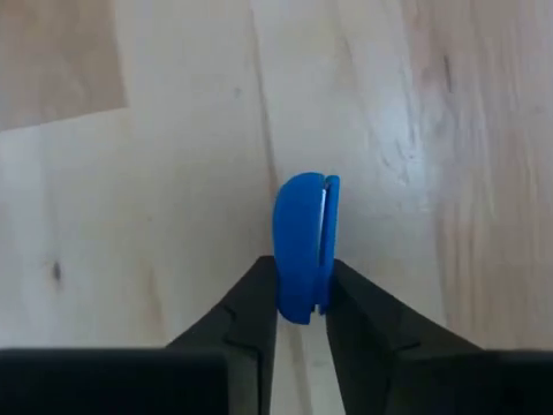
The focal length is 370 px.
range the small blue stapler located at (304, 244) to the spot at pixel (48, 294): 9 cm.
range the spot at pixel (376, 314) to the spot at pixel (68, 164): 11 cm.
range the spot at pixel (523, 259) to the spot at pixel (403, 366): 8 cm.
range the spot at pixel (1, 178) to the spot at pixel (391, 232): 13 cm.
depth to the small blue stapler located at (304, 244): 9 cm.
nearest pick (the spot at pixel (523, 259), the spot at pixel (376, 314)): The spot at pixel (376, 314).
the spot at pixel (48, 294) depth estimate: 12 cm.
